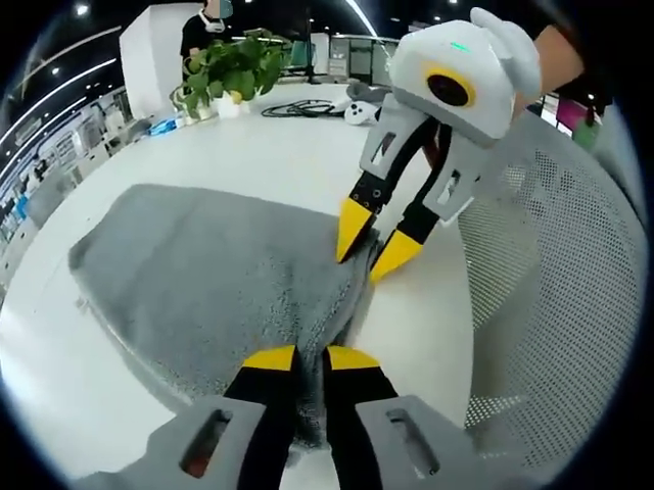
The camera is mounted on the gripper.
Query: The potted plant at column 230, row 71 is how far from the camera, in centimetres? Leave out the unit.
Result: 40.5
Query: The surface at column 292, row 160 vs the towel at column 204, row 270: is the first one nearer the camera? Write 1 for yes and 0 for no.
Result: 0
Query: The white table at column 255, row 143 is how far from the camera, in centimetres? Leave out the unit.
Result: 35.6
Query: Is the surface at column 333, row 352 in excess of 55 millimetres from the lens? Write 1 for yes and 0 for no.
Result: 1
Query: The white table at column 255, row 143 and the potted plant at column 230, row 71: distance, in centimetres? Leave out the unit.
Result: 31.8
